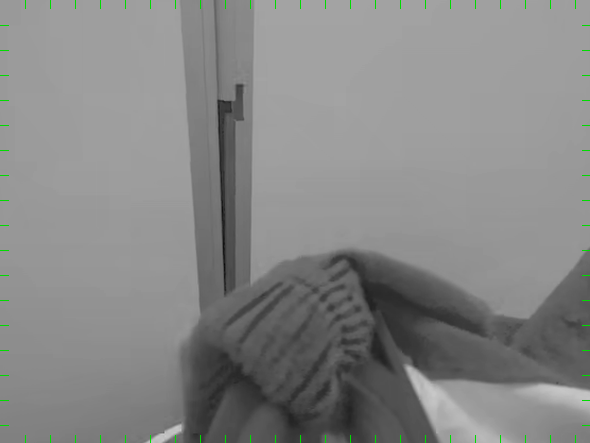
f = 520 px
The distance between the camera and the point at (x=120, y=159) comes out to 45.7cm.
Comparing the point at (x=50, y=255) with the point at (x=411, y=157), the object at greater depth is the point at (x=411, y=157).
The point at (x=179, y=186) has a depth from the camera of 49.0cm.
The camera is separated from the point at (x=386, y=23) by 50.7cm.
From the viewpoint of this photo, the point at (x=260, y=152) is 50.5cm away.
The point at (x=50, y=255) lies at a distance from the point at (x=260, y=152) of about 20.6cm.
